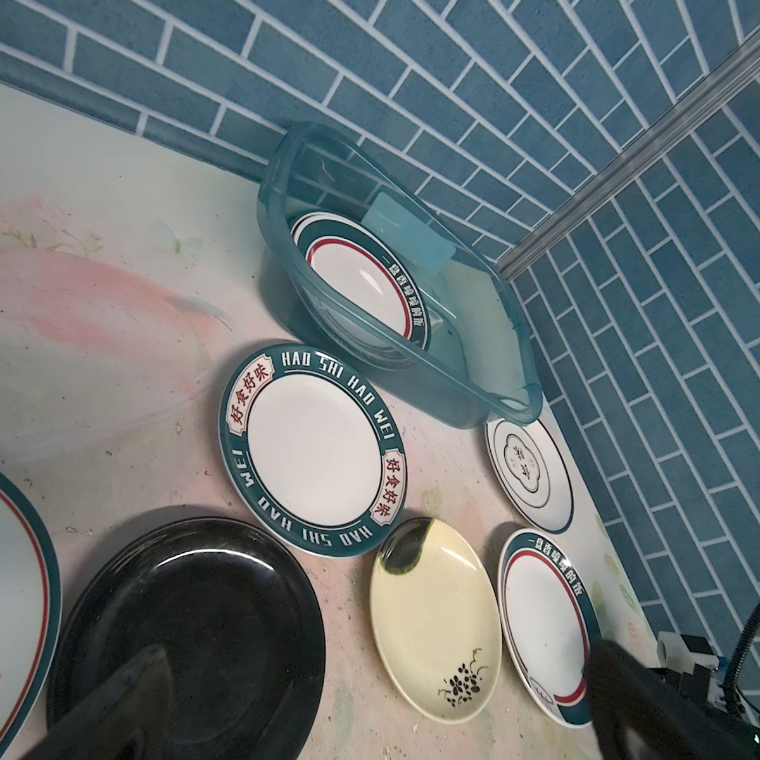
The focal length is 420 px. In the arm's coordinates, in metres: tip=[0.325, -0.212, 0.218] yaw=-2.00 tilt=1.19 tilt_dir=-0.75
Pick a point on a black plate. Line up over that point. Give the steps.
Black plate: at (204, 589)
Going straight down, the gripper lands at: (130, 711)
Error right in the image ≈ 0.022 m
Error up in the image ≈ 0.058 m
Image right, in the arm's axes = (cos(yaw), sin(yaw)) = (cos(-2.00), sin(-2.00)) = (-0.416, -0.909)
Image up, in the arm's axes = (-sin(yaw), cos(yaw)) = (0.909, -0.416)
Move = error right × image right + error up × image up = 0.022 × (-0.416, -0.909) + 0.058 × (0.909, -0.416) = (0.044, -0.044) m
Goal = tip + move = (0.325, -0.212) + (0.044, -0.044) = (0.369, -0.256) m
Distance to move = √(0.044² + (-0.044)²) = 0.062 m
Lined up before moving (within 0.02 m)? 0.062 ≥ 0.02, so no
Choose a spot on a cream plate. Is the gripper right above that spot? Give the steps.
Cream plate: at (432, 595)
Going straight down, the gripper lands at: (130, 711)
Error right in the image ≈ 0.224 m
Error up in the image ≈ 0.085 m
Image right, in the arm's axes = (cos(yaw), sin(yaw)) = (cos(-2.00), sin(-2.00)) = (-0.416, -0.909)
Image up, in the arm's axes = (-sin(yaw), cos(yaw)) = (0.909, -0.416)
Move = error right × image right + error up × image up = 0.224 × (-0.416, -0.909) + 0.085 × (0.909, -0.416) = (-0.016, -0.239) m
Goal = tip + move = (0.325, -0.212) + (-0.016, -0.239) = (0.309, -0.451) m
Distance to move = √((-0.016)² + (-0.239)²) = 0.240 m
Lined up (within 0.02 m)? 0.240 ≥ 0.02, so no
